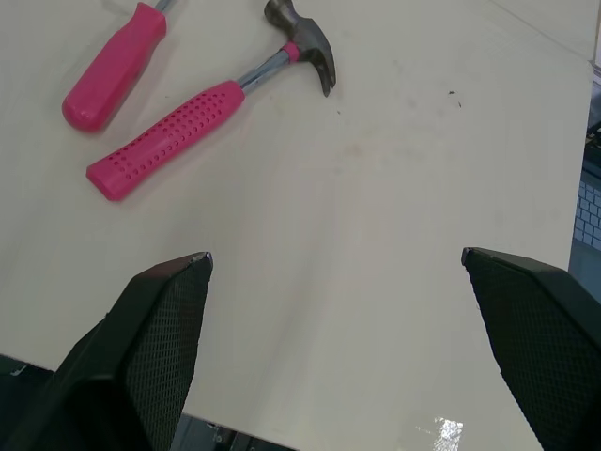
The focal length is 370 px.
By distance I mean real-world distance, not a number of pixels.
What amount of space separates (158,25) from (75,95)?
0.066 metres

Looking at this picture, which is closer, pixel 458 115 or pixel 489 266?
pixel 489 266

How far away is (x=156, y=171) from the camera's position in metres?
0.214

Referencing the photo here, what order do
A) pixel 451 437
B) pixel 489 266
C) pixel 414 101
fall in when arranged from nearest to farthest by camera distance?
1. pixel 489 266
2. pixel 451 437
3. pixel 414 101

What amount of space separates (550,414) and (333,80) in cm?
23.4

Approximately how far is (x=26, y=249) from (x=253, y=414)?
0.478ft

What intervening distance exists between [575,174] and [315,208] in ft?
0.808

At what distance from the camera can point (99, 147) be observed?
0.208 m

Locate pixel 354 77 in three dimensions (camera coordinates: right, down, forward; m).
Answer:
(0.039, -0.110, 0.271)

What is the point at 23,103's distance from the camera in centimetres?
20.2

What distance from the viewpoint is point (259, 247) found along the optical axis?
0.221m

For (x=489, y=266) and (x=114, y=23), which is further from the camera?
(x=114, y=23)

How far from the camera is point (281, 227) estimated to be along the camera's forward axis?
0.748 feet

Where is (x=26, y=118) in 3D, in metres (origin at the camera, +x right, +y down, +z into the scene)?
(-0.151, -0.060, 0.201)

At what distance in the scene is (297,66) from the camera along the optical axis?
25.7cm

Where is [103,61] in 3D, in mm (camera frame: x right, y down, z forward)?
(-110, -93, 204)

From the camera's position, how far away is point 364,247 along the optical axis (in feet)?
0.792

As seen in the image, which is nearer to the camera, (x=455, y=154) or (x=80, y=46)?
(x=80, y=46)

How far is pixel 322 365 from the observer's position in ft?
0.704

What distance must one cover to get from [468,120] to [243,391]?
25.9cm

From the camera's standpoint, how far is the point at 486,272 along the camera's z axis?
0.291 ft

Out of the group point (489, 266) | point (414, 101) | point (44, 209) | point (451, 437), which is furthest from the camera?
point (414, 101)

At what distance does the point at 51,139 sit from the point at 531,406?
0.788 feet
